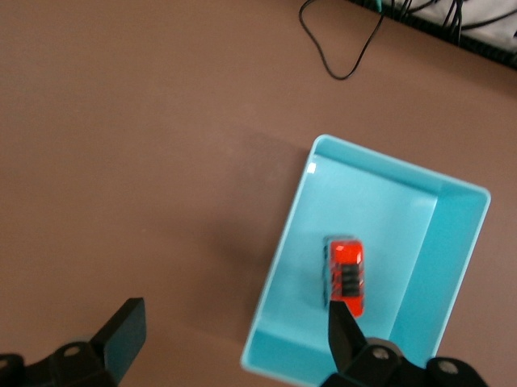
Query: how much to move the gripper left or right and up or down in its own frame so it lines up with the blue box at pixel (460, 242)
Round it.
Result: right: 29 cm, down: 4 cm
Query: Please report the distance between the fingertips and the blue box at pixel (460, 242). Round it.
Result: 39 cm
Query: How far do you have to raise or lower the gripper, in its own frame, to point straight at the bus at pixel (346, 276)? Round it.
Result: down: 9 cm
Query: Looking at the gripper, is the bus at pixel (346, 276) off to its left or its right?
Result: right
